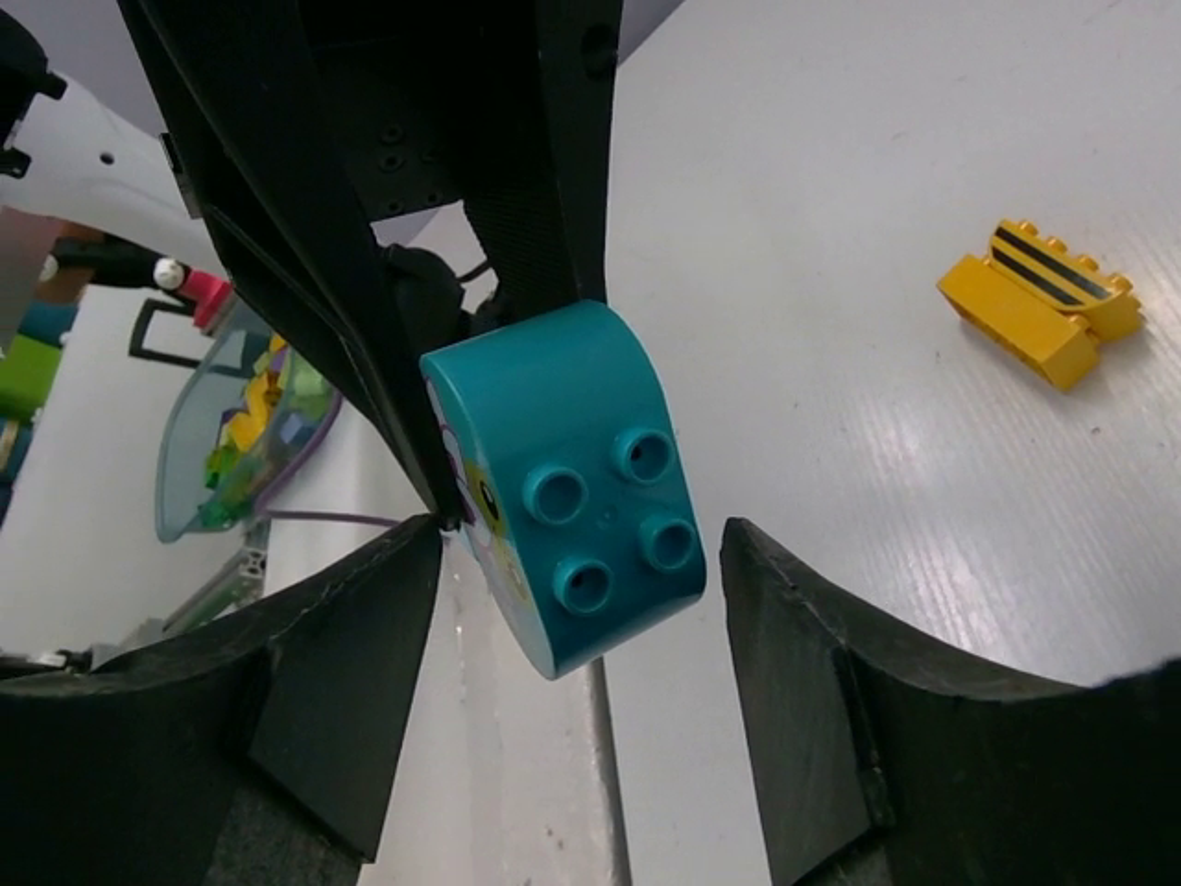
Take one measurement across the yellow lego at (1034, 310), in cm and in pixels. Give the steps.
Real span ≈ 4.4 cm
Opposite edges: (1007, 347), (1077, 254)
Span in pixels = sqrt((1077 - 1007)^2 + (347 - 254)^2) = 116 px
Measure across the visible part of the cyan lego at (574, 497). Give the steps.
Real span ≈ 5.5 cm
Opposite edges: (517, 323), (622, 639)
Span in pixels = sqrt((622 - 517)^2 + (639 - 323)^2) = 333 px
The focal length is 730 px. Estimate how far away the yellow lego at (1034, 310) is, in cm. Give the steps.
Depth = focal length * real span / span in pixels = 730 * 4.4 / 116 = 27.7 cm
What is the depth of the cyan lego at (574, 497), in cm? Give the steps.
Depth = focal length * real span / span in pixels = 730 * 5.5 / 333 = 12.1 cm
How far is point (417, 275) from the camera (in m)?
0.492
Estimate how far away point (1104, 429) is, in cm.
28.5
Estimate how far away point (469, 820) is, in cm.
48.1
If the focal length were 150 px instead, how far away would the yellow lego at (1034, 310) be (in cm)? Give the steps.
Depth = focal length * real span / span in pixels = 150 * 4.4 / 116 = 5.7 cm
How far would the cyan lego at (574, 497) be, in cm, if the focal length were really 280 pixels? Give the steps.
Depth = focal length * real span / span in pixels = 280 * 5.5 / 333 = 4.6 cm
